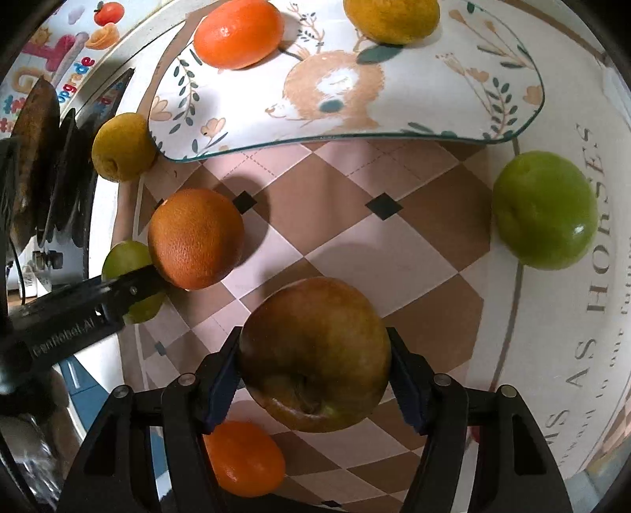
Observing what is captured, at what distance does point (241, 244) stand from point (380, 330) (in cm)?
8.0

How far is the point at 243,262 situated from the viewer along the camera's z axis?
0.471 ft

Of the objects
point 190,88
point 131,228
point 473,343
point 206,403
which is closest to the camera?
point 206,403

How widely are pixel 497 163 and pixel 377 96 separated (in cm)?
7.8

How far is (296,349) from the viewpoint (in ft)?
0.24

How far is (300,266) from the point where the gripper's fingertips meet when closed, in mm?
39

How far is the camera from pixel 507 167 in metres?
0.08

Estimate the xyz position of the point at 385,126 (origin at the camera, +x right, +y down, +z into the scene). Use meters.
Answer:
(0.033, -0.066, 0.096)

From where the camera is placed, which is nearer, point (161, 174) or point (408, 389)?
point (408, 389)

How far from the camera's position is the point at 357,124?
101 mm

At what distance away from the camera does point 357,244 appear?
0.12m

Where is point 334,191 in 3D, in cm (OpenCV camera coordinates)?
(1.1, -4.2, 12.6)

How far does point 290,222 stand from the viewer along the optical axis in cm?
13.4

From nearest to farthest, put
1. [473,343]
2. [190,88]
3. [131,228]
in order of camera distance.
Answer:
[473,343]
[190,88]
[131,228]

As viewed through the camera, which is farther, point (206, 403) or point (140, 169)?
point (140, 169)

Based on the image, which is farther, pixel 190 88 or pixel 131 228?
pixel 131 228

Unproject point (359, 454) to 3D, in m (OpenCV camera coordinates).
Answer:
(0.031, 0.127, 0.129)

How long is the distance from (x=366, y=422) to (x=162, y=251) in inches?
5.90

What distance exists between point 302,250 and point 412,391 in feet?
0.30

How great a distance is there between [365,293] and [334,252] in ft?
0.09

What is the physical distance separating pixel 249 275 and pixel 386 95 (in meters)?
0.13

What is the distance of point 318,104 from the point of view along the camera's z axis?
117 mm

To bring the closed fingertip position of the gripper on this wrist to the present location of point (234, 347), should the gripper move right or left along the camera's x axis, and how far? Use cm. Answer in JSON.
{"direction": "left", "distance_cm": 3.4}

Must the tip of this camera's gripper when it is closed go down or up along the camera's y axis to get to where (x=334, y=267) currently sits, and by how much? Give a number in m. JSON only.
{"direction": "up", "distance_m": 0.037}

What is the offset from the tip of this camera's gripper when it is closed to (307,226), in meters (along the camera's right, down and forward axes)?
(-0.005, -0.059, 0.002)

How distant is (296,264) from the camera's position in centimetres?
13.4

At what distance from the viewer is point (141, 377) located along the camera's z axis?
0.19 m
